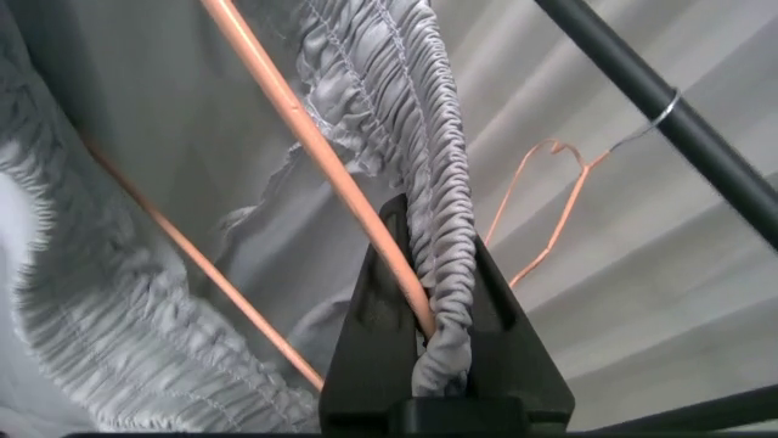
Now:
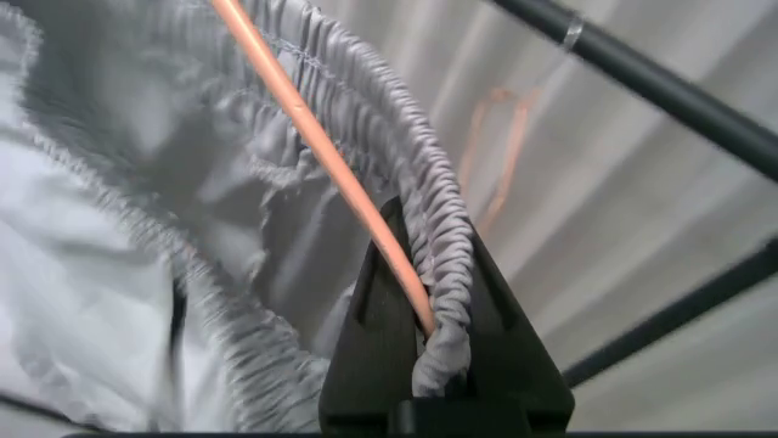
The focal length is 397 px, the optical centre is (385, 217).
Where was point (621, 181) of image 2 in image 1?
[644, 264]
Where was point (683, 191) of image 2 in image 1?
[705, 290]
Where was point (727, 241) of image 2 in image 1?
[738, 353]
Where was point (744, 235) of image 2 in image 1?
[757, 352]
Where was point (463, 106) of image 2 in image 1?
[505, 147]
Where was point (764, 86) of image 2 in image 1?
out of view
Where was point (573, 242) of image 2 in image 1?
[578, 310]
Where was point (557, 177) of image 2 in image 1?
[580, 241]
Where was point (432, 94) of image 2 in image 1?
[477, 127]
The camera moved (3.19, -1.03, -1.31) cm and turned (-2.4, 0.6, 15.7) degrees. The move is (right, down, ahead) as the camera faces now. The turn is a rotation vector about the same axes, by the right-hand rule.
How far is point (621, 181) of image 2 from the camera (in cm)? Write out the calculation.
Same point in image 1: (644, 264)
Lens distortion: small
With the camera's turn undone = (644, 264) rotated by (2.4, -0.6, -15.7) degrees = (639, 177)
Shift in x = 639 - 621 = 18 px
Pixels from centre = 639 - 385 = 254 px
Depth = (focal length * move right - pixels from centre * move ahead) / shift = (397 * 3.19 - 254 * (-1.31)) / 18 = (1266.43 - (-332.74)) / 18 = 1599.17 / 18 = 88.8 cm
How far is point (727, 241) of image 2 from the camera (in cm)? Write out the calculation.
Same point in image 1: (738, 353)
Lens distortion: too large to triangulate
Depth by eye ~ 80.0 cm
